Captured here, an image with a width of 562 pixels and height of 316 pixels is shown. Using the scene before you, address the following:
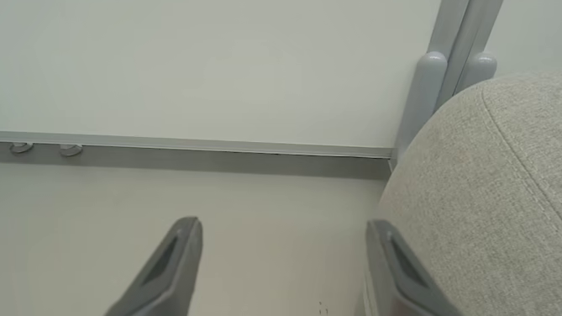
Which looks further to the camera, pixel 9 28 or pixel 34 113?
pixel 34 113

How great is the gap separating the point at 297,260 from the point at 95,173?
0.381m

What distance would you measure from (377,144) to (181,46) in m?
0.325

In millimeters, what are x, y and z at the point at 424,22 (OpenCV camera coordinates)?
(181, -170, 543)

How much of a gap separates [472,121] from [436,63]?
0.300 meters

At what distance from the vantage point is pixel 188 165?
724 mm

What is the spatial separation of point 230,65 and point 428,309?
20.96 inches

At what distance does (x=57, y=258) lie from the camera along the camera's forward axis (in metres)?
0.552

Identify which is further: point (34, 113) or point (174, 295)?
point (34, 113)

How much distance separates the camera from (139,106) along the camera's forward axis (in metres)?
0.615

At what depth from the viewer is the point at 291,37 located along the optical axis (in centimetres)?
55.4

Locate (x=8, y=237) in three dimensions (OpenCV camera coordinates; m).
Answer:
(-0.397, 0.115, 0.576)

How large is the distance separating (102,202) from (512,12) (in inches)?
24.95

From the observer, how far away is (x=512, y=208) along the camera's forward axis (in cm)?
22.2

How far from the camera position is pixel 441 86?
596 mm

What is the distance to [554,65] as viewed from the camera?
57.9 centimetres

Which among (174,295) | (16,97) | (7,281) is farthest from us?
(16,97)

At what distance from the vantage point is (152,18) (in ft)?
1.767

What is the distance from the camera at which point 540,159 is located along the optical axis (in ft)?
0.758

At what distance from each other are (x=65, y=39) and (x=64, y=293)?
33.6 cm

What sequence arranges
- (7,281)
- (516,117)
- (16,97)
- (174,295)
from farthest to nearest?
(16,97)
(7,281)
(516,117)
(174,295)

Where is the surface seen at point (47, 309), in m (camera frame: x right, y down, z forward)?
(-0.292, 0.189, 0.489)

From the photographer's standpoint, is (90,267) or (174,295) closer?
(174,295)
